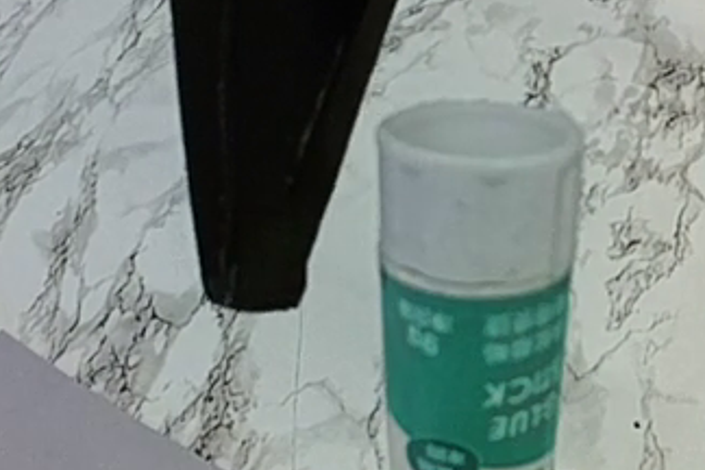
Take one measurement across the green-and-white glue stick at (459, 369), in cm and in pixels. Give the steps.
Real span ~ 1.7 cm
Edges: (386, 369), (562, 369)
Span in pixels = 562 - 386 = 176 px
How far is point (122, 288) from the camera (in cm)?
34.8
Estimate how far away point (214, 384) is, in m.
0.318
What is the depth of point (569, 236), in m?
0.064
